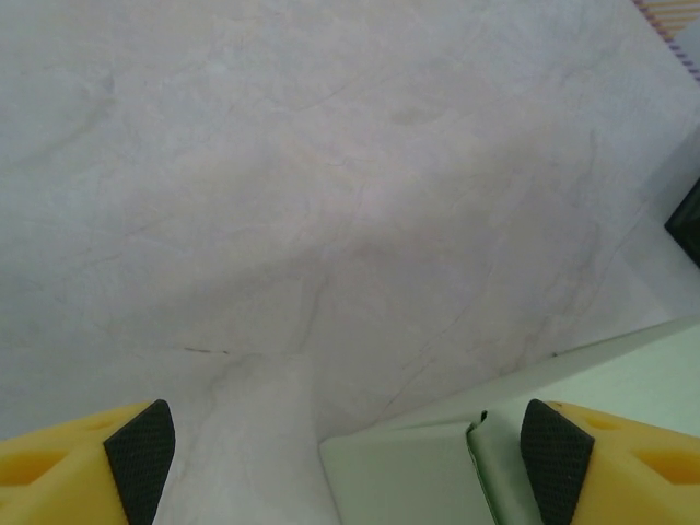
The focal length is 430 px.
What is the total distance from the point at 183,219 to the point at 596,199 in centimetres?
29.0

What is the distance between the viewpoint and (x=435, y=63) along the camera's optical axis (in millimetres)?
307

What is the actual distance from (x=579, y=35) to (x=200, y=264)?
42.5cm

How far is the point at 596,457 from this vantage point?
0.068 m

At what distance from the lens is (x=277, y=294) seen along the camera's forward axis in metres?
0.196

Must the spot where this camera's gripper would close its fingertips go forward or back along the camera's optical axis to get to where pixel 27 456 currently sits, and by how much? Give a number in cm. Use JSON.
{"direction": "back", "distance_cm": 2.2}

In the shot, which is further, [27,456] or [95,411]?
[95,411]

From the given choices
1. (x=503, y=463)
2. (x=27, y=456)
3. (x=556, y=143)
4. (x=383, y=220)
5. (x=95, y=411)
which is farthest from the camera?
(x=556, y=143)

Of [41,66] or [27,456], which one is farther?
[41,66]

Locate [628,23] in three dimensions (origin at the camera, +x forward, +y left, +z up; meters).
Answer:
(0.462, -0.309, 0.261)

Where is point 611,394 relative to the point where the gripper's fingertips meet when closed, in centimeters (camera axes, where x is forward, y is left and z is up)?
(1.6, -6.8, 0.2)

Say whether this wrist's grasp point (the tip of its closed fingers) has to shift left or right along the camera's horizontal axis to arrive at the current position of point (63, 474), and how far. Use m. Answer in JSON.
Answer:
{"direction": "left", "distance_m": 0.042}

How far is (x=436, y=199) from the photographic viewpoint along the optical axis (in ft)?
0.840

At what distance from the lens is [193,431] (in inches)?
6.41

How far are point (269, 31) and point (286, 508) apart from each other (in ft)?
0.831

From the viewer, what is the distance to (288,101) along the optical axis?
0.242 m

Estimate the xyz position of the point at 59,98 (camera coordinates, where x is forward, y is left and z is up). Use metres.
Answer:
(0.192, 0.129, 0.075)

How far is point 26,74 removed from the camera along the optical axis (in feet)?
0.627

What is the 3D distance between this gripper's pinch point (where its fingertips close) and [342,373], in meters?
0.102

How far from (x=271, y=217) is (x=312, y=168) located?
0.039 metres

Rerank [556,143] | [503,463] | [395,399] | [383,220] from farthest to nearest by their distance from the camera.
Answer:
[556,143]
[383,220]
[395,399]
[503,463]

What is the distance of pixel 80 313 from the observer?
0.537 ft

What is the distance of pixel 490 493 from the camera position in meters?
0.093

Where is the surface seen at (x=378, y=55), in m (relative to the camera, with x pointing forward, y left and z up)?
(0.287, -0.024, 0.140)

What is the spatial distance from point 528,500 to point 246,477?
110 millimetres

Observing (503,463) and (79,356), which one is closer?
(503,463)

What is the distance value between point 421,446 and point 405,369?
0.098 metres
